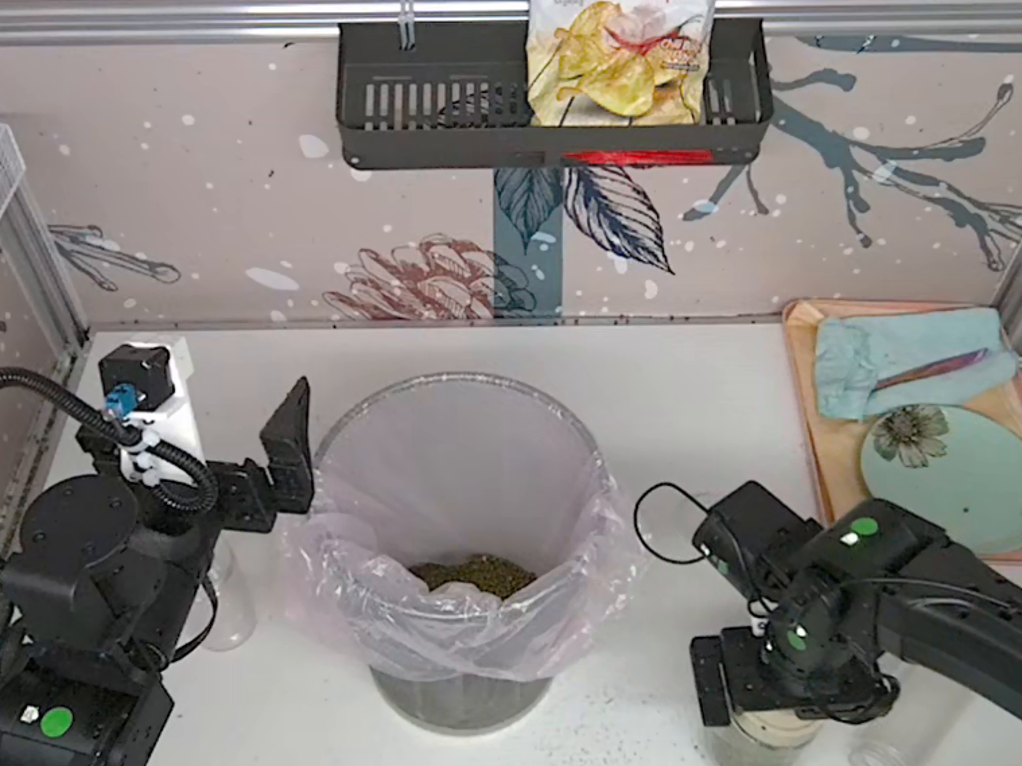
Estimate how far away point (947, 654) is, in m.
0.54
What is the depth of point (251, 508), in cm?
60.8
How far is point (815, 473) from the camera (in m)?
1.08
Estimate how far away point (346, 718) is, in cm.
90.7
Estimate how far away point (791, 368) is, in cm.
119.5
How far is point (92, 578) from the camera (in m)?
0.47
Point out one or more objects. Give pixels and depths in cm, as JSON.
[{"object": "iridescent pink utensil", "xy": [893, 380], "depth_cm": 116.7}, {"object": "mung beans in bin", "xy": [489, 574], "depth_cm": 99.0}, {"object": "teal folded cloth", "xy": [873, 364], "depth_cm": 118.7}, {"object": "mesh waste bin", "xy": [454, 704], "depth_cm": 84.7}]
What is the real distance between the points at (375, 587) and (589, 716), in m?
0.32
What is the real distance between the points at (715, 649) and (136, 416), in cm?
46.9
